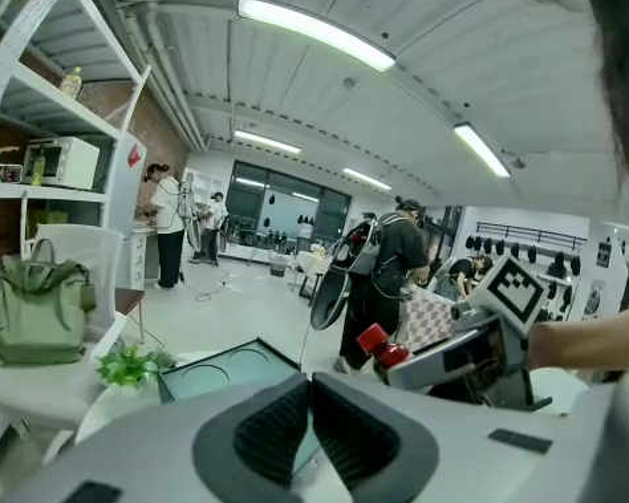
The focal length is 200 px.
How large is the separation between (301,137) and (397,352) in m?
3.711

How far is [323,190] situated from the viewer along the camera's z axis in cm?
460.6

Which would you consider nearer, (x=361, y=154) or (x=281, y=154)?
(x=361, y=154)

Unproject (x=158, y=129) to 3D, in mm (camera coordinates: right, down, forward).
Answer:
(-2318, -1930, 2369)

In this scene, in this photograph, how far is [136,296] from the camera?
102.4cm

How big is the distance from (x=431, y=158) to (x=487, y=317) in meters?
3.878

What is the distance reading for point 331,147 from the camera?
136.52 inches

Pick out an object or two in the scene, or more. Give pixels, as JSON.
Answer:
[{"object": "green bag", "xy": [37, 312]}]

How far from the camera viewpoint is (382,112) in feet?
7.788

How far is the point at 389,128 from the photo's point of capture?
269.6 centimetres

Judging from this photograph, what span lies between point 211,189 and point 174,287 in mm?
2593

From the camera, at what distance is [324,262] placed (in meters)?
2.736

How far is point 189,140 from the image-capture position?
343.6 cm

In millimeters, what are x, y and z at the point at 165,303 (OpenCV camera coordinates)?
(-1579, 511, 1761)

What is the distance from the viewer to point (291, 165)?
442.7 centimetres

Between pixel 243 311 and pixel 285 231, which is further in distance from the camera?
pixel 285 231

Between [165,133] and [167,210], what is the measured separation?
5.776 feet

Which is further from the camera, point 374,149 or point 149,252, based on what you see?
point 374,149
